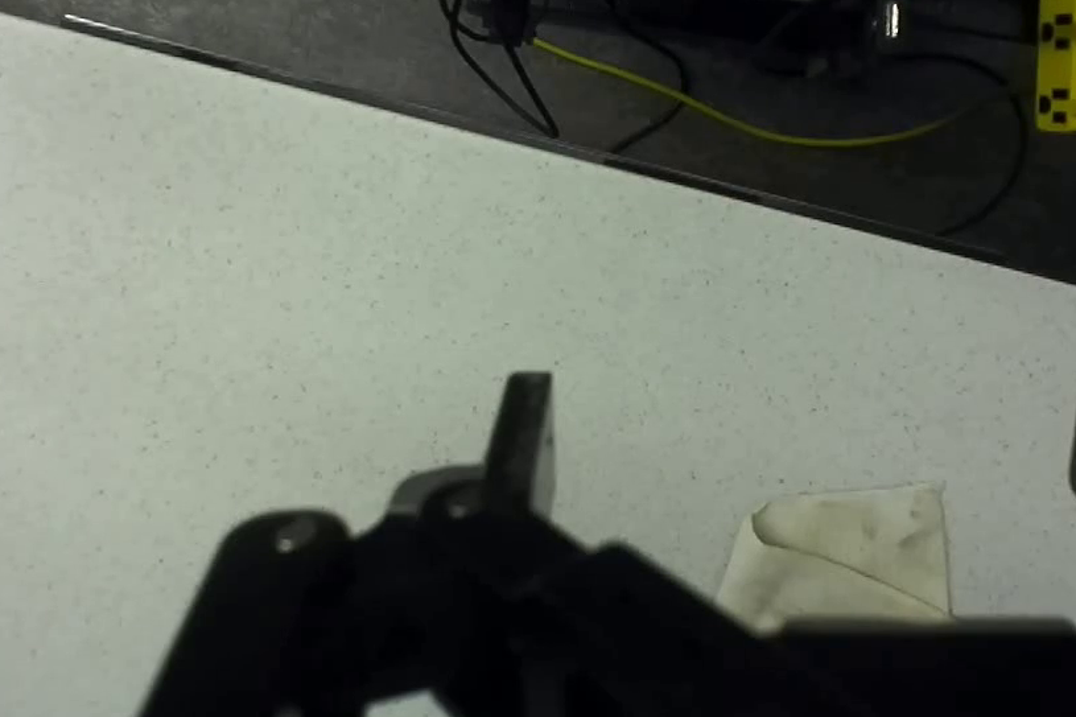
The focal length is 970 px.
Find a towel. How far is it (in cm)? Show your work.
Position in the image: (857, 549)
Opposite edges: (727, 561), (948, 551)
Size in pixels = sqrt((948 - 727)^2 + (561 - 551)^2) = 221 px
Actual size ≈ 12.2 cm
Distance = focal length * actual size / size in pixels = 970 * 12.2 / 221 = 53.5 cm
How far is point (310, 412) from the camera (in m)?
0.562
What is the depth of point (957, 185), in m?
1.354
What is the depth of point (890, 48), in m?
0.519
